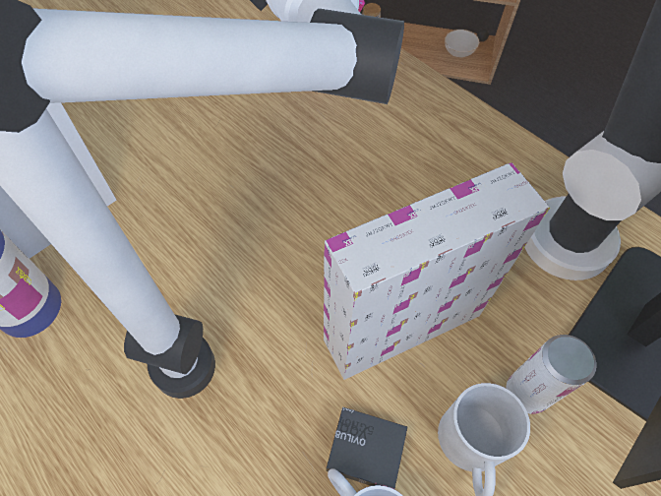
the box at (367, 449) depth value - 617 millimeters
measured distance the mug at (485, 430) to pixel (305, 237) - 345 millimeters
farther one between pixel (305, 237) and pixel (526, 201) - pixel (305, 237)
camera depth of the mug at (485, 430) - 654 millimeters
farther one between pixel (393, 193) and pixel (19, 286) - pixel (393, 193)
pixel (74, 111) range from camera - 905 millimeters
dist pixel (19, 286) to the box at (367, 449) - 453 millimeters
